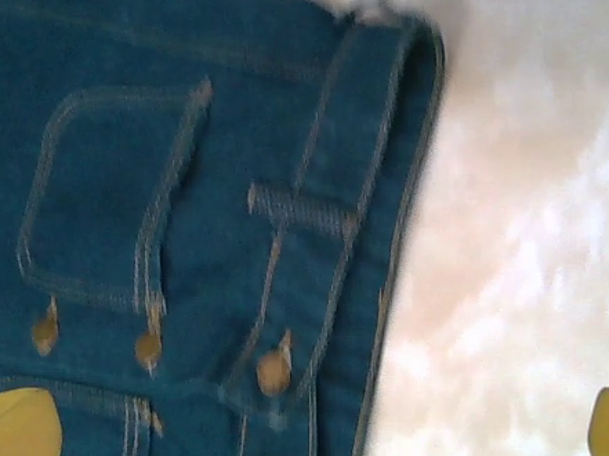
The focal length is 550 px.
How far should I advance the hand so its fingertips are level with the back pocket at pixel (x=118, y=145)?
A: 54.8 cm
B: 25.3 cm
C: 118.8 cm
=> B
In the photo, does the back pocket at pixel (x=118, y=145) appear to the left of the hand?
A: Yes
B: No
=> A
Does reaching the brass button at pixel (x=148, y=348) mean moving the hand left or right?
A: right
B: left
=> B
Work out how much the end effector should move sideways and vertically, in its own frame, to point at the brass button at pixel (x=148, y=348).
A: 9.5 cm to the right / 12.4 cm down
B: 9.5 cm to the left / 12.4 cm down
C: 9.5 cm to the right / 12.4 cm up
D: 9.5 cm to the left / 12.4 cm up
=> B
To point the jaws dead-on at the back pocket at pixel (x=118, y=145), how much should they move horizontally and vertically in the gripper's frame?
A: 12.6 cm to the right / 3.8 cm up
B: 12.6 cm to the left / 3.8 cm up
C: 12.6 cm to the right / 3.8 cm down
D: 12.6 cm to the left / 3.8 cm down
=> D
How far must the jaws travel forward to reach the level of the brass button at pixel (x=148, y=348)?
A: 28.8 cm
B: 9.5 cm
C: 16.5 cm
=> C
